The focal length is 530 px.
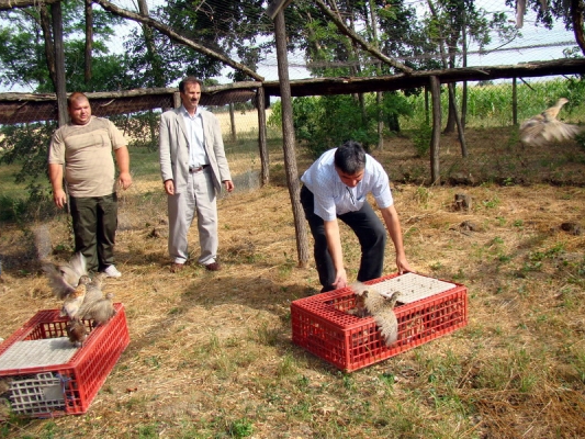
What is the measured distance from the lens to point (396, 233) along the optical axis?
400cm

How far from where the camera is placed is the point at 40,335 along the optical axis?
4072 mm

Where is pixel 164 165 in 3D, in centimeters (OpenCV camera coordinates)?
(-138, -58, 563)

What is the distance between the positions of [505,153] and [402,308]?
9.90 metres

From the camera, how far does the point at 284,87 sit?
561 centimetres

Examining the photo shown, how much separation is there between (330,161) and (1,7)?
12.4 ft

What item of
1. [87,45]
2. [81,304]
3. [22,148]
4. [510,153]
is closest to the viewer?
[81,304]

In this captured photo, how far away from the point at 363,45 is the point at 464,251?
11.2 ft

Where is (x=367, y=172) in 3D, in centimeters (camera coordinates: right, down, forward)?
(55, -35, 391)

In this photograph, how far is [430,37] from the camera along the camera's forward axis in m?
9.63

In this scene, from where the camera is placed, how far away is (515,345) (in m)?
3.79

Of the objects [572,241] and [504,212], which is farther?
[504,212]

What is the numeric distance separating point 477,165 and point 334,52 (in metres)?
5.63

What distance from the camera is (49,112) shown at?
21.0 feet

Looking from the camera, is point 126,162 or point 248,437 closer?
point 248,437

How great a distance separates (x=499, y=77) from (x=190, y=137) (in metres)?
6.04

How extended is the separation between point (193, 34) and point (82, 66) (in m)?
4.71

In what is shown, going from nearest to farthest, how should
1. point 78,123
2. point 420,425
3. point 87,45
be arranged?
point 420,425
point 78,123
point 87,45

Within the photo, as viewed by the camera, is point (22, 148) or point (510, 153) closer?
point (22, 148)

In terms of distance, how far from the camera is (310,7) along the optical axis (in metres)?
8.37

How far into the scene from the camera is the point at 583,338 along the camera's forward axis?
151 inches

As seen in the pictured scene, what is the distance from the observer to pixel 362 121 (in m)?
12.4

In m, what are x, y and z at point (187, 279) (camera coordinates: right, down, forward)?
(-1.16, 0.66, 5.78)
